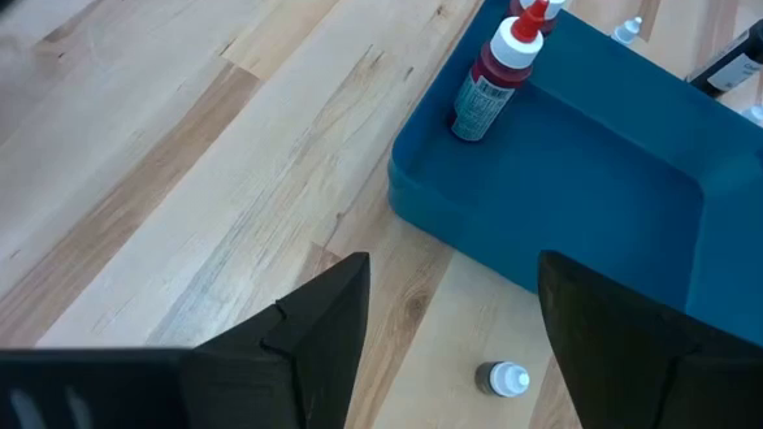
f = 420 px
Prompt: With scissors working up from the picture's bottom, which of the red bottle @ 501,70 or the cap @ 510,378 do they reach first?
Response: the cap

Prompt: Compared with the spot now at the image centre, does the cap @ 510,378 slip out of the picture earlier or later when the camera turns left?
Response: earlier

